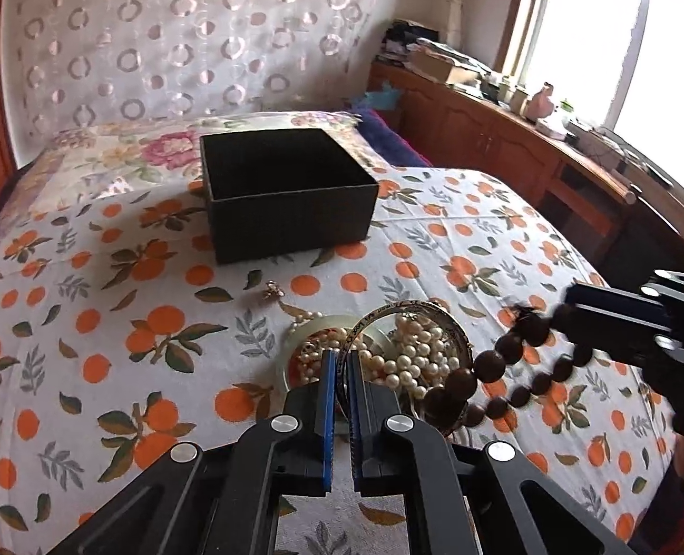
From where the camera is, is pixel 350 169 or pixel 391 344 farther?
pixel 350 169

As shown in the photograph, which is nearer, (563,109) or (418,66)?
(563,109)

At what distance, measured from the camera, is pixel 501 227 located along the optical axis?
35.4 cm

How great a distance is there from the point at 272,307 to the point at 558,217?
161.1cm

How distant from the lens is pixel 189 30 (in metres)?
1.301

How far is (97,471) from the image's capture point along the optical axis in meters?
0.111

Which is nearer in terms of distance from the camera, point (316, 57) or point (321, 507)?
point (321, 507)

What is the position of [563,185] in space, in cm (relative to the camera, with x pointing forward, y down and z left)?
(106.2, -37.9, -90.2)

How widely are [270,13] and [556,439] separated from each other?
219.2 centimetres

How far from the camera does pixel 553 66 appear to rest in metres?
1.288

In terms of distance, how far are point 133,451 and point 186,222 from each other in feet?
0.648

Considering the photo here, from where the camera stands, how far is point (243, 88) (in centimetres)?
173.6

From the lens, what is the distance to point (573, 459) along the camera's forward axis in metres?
0.156

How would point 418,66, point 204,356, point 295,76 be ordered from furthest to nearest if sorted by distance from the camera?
point 295,76
point 418,66
point 204,356

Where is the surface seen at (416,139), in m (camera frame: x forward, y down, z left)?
(1.786, -0.825, -0.446)

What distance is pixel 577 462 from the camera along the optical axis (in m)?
0.155

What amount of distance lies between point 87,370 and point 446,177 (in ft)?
1.472

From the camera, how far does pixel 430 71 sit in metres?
1.552

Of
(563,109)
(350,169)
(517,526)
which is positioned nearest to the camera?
(517,526)

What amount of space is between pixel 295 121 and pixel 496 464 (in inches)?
53.78

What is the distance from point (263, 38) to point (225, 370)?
6.838 feet

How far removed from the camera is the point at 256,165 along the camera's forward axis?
0.309 meters

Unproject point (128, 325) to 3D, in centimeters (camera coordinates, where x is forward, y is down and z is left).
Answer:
(18.0, 3.1, 14.1)
